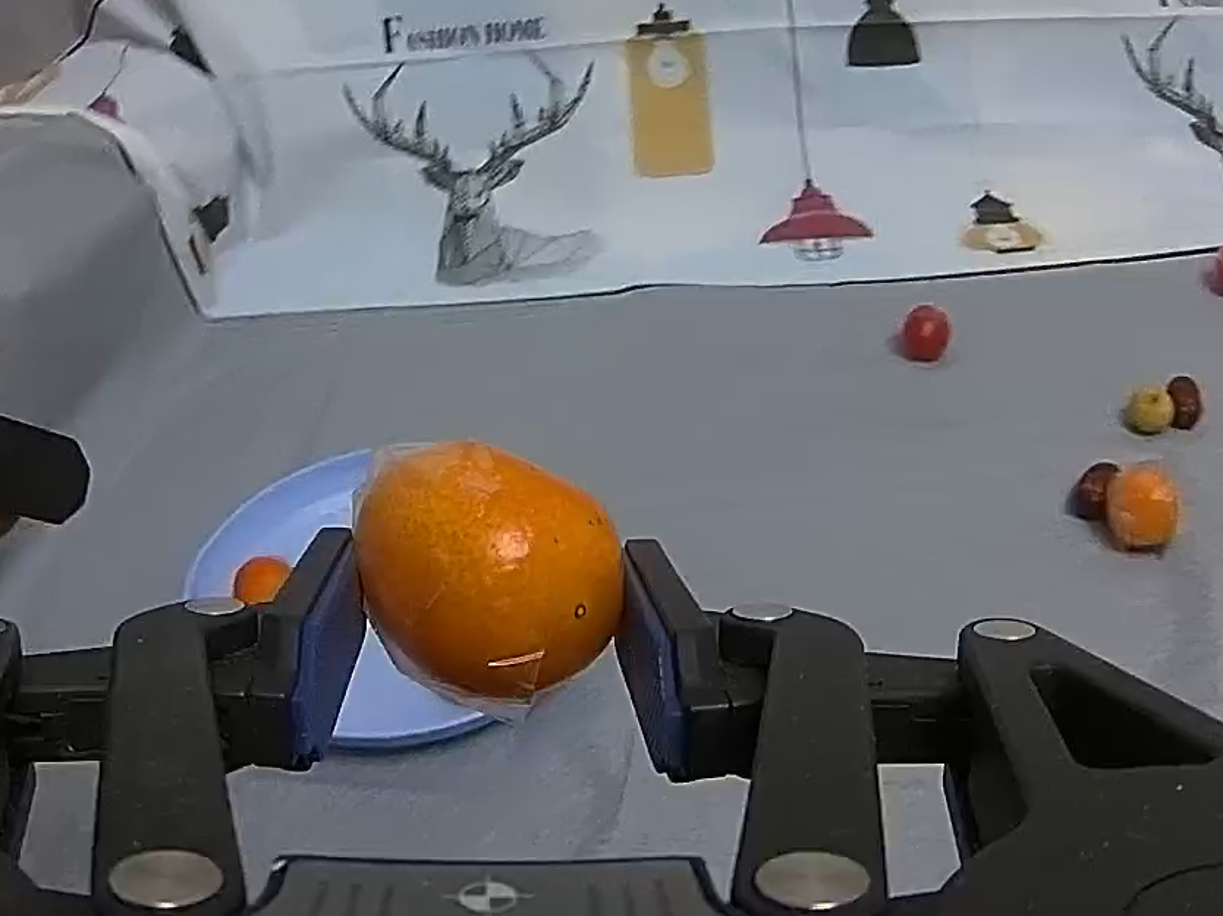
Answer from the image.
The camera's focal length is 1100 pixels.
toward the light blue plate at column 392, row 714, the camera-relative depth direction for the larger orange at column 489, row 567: farther
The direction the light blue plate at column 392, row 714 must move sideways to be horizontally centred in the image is right.
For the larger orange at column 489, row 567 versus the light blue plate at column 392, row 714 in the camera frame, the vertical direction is up.
